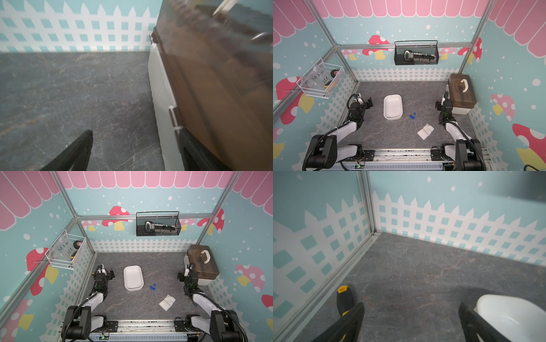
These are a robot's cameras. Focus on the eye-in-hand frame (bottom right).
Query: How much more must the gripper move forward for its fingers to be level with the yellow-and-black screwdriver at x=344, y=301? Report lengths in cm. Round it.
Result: The along-axis distance from the fingertips to the yellow-and-black screwdriver at x=344, y=301 works out to 8 cm.
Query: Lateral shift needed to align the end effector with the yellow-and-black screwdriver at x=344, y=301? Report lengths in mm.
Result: The side-to-side move that centers the gripper on the yellow-and-black screwdriver at x=344, y=301 is 145 mm to the left.
